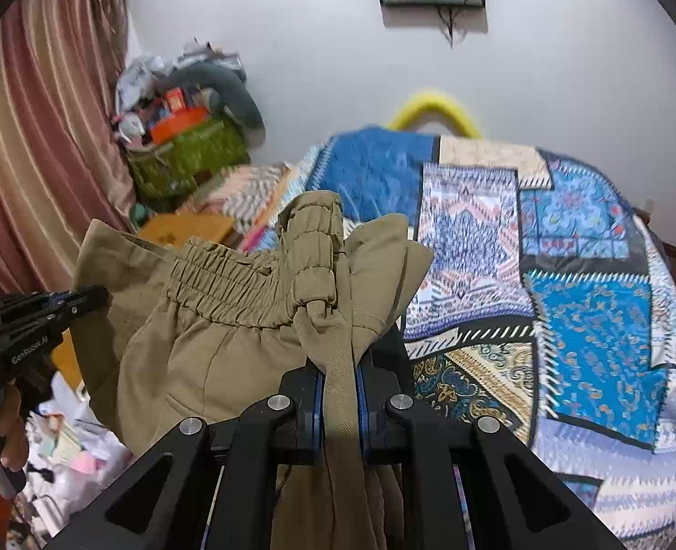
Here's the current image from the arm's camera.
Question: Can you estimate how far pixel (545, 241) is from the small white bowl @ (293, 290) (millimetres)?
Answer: no small white bowl in view

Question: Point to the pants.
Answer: (215, 341)

